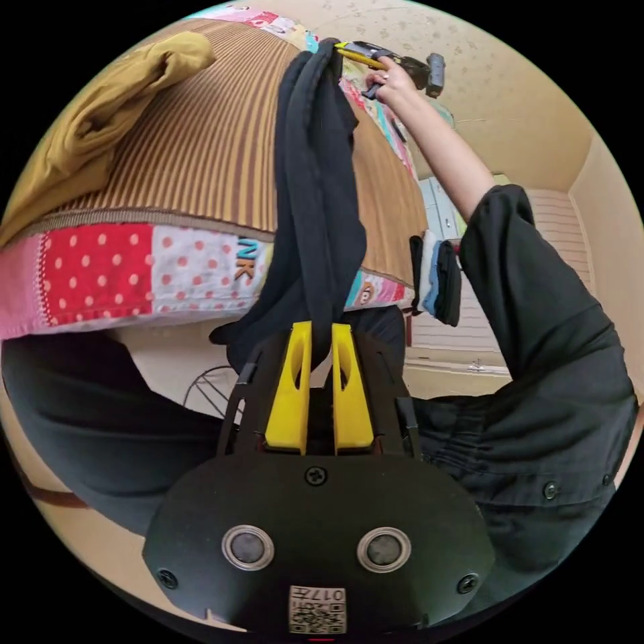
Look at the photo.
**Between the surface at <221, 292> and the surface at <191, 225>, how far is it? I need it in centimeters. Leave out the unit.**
12.2

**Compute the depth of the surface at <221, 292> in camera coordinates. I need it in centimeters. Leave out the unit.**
29.1

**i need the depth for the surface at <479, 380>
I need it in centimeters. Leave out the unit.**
212.7

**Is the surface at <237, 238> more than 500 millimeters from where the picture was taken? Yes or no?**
No

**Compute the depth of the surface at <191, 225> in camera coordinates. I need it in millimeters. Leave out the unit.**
205

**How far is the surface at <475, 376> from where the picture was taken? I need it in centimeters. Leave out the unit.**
222.7

